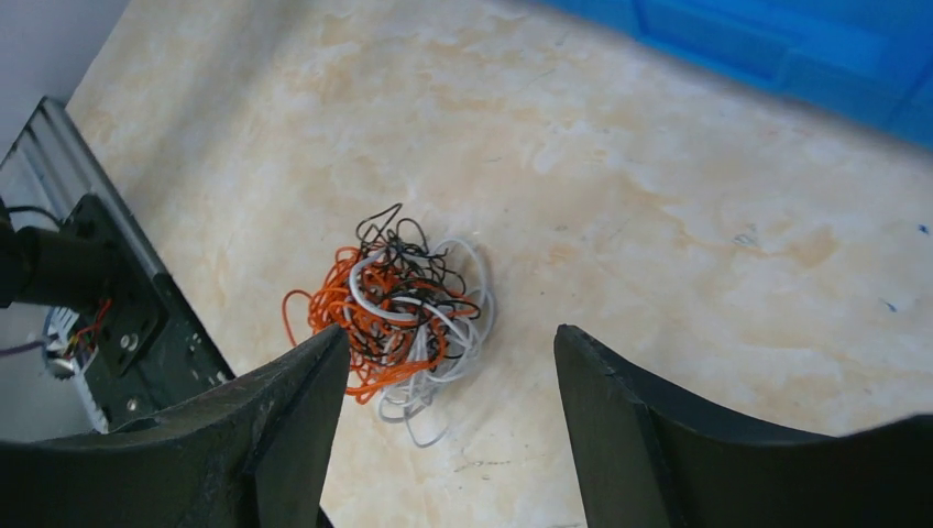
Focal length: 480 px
Prompt: How far is the blue plastic three-compartment bin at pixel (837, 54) from my fingertips, in cm?
Response: 16.8 cm

